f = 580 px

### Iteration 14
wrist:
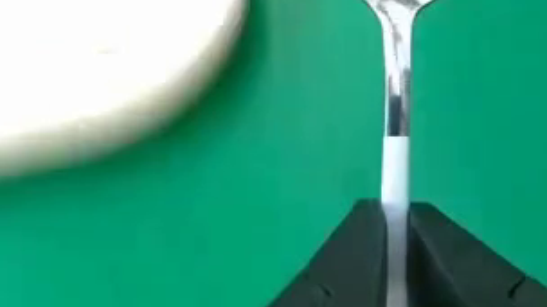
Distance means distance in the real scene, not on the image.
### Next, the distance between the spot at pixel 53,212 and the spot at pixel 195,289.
That's roughly 2.5 inches.

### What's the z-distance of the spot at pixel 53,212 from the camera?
It's about 9.1 inches away.

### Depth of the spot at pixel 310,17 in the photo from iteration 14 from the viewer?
About 9.7 inches from the camera.

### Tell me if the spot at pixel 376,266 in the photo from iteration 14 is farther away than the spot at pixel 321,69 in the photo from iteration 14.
no


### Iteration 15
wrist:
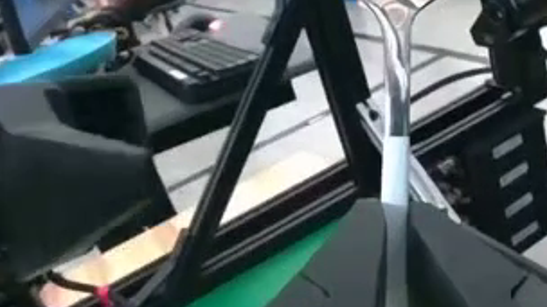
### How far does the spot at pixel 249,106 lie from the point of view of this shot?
That's 22.2 inches.

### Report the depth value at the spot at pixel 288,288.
It's roughly 2.8 inches from the lens.

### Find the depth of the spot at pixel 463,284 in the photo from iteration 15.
Estimated at 2.8 inches.

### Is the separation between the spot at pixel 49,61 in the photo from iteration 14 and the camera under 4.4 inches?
no


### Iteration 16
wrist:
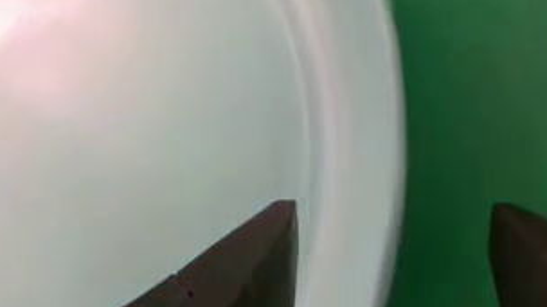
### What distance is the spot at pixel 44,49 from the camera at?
Close to 7.8 inches.

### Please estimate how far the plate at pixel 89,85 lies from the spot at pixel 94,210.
Looks like 1.6 inches.


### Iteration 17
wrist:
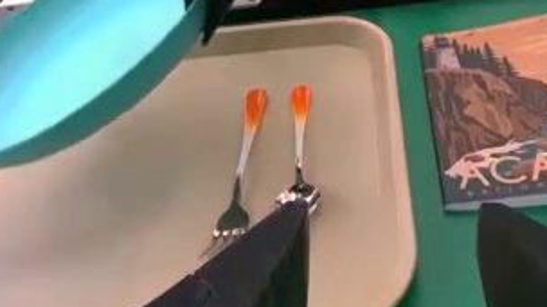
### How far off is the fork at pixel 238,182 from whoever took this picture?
18.3 inches, roughly.

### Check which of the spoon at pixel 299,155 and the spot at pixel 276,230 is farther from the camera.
My answer is the spoon at pixel 299,155.

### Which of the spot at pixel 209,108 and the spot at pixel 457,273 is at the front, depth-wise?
The nearer one is the spot at pixel 457,273.


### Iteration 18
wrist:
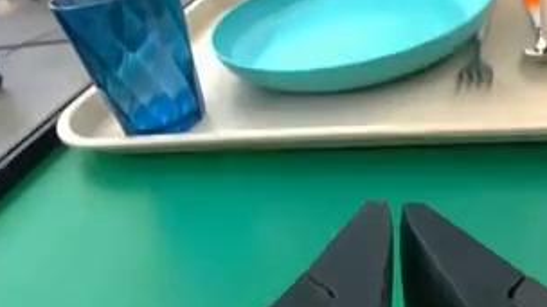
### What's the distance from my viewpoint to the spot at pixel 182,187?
Maybe 15.4 inches.

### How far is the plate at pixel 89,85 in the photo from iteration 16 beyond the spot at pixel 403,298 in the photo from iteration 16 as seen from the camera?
Around 1.6 inches deeper.

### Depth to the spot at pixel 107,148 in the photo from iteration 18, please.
Its depth is about 17.1 inches.

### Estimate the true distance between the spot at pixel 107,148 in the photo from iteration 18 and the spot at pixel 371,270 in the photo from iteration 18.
About 15.0 inches apart.

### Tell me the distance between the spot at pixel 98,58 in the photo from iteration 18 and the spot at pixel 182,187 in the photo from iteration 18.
Roughly 4.4 inches in a straight line.

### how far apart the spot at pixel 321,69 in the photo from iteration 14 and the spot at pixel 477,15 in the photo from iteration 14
Looks like 2.7 inches.

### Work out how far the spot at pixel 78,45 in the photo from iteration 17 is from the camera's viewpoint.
The camera is 19.3 inches from the spot at pixel 78,45 in the photo from iteration 17.

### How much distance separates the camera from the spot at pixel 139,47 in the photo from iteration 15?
47.3 inches or so.

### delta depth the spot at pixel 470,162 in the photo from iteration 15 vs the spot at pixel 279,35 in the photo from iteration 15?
The spot at pixel 470,162 in the photo from iteration 15 sits 4.4 inches further back.

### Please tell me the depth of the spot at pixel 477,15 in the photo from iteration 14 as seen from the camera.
About 9.1 inches.

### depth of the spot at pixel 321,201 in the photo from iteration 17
Looks like 17.2 inches.

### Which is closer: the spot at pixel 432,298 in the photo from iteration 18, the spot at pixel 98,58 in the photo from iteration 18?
I'd say the spot at pixel 432,298 in the photo from iteration 18.

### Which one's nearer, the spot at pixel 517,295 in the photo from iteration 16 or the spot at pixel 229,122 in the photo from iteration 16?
Going with the spot at pixel 517,295 in the photo from iteration 16.

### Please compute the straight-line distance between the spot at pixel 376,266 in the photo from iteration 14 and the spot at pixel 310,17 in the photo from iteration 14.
approx 7.3 inches

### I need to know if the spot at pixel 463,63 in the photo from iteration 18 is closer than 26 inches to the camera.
yes

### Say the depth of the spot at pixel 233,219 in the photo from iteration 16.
Estimated at 6.6 inches.

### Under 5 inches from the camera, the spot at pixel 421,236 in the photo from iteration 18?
yes

